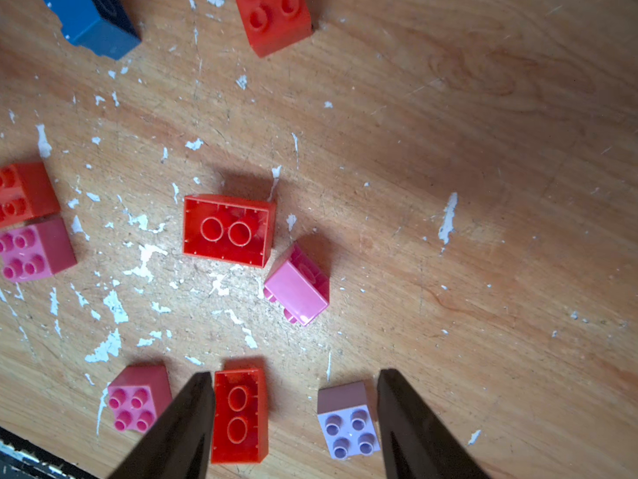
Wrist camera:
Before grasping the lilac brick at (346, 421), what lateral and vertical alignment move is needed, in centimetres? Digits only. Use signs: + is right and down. [+3.0, +9.7]
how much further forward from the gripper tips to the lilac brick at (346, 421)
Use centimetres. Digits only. 4.7
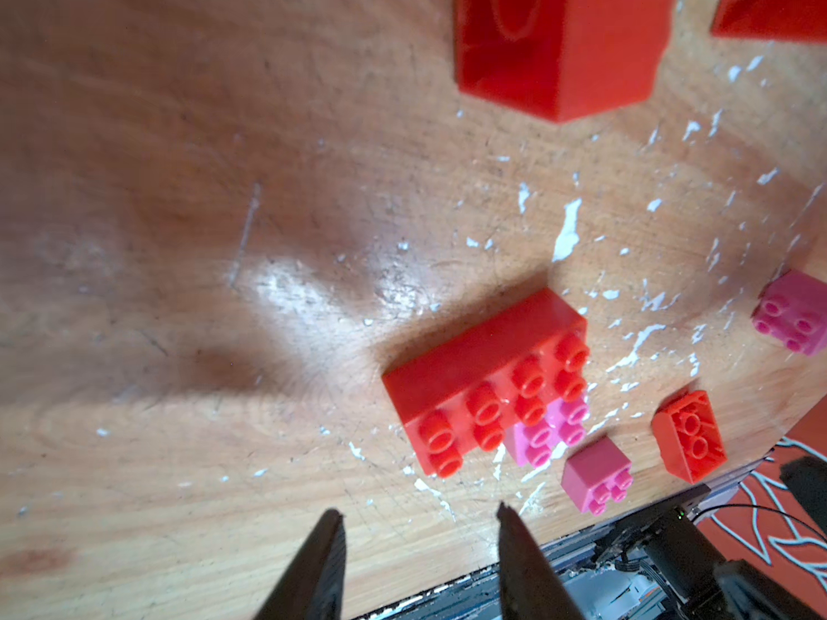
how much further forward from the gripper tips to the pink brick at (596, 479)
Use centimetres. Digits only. 8.5
